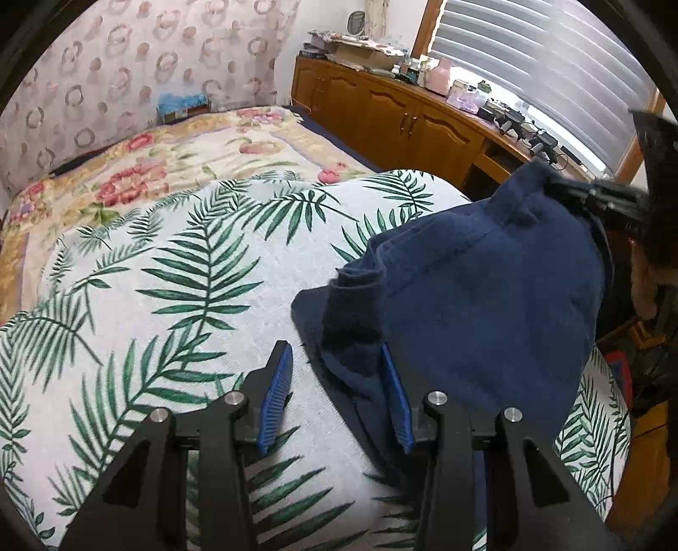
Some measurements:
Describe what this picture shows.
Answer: Grippers are working with a dark blue cloth over a bed with patterned covers, in a room with a cabinet and a window.
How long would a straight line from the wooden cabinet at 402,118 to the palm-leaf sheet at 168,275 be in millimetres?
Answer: Measured in 3D, the distance from the wooden cabinet at 402,118 to the palm-leaf sheet at 168,275 is 1352 mm.
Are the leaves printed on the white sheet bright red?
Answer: No, the leaves on the white sheet are green.
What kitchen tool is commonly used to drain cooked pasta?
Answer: A colander
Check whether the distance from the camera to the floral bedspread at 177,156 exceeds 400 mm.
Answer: yes
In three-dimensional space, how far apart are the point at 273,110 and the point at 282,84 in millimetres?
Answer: The Euclidean distance from the point at 273,110 to the point at 282,84 measures 844 mm.
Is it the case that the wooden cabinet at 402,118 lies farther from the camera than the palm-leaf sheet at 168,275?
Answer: yes
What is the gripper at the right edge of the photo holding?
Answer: A dark blue piece of fabric
